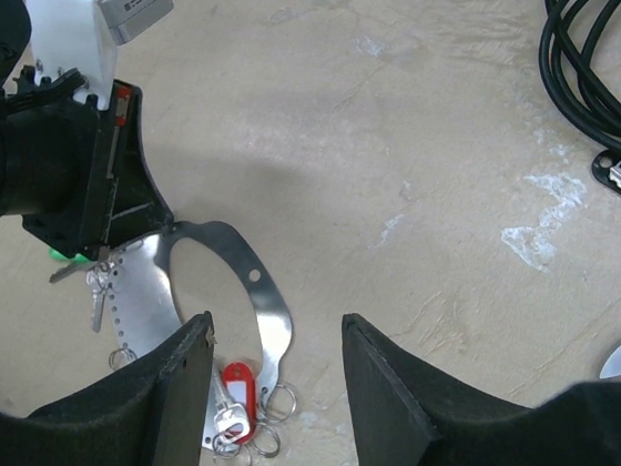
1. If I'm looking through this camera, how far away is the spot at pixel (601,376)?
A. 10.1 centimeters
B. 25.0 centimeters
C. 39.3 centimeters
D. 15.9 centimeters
B
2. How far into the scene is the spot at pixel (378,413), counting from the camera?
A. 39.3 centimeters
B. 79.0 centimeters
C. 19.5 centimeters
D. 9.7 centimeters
D
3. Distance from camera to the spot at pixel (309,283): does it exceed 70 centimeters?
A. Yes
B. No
B
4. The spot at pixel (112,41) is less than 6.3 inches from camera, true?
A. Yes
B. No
B
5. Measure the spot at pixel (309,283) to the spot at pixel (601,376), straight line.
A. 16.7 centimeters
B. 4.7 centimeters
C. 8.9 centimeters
A
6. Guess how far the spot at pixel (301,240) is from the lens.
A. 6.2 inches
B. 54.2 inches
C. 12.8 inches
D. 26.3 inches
C
